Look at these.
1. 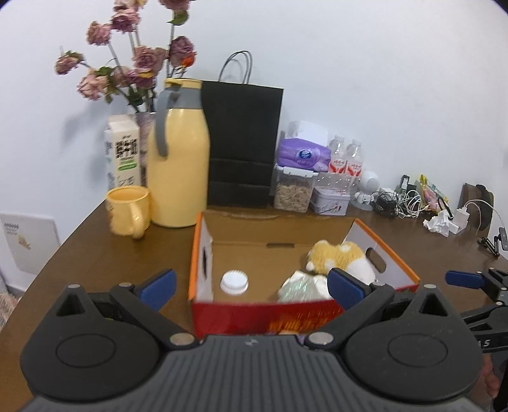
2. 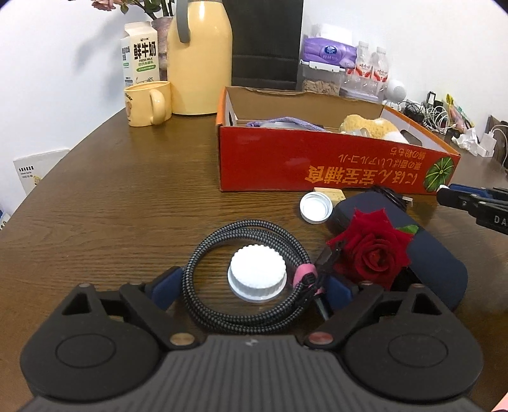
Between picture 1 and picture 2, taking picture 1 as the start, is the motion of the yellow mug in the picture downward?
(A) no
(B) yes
A
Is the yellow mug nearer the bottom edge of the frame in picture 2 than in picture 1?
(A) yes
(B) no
B
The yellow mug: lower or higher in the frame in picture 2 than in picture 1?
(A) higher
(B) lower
A
